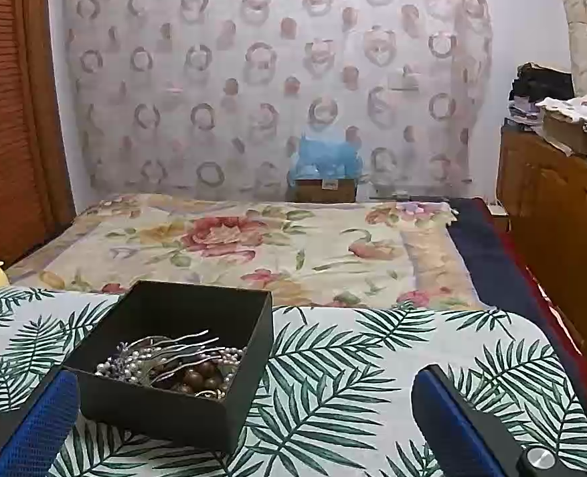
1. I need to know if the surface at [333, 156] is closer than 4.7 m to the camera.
yes
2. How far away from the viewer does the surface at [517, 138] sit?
around 1.85 m
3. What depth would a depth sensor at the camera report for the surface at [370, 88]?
around 2.01 m
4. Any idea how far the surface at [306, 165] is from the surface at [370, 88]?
around 0.53 m
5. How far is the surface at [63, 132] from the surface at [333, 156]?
around 1.55 m
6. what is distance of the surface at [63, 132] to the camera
around 2.08 m
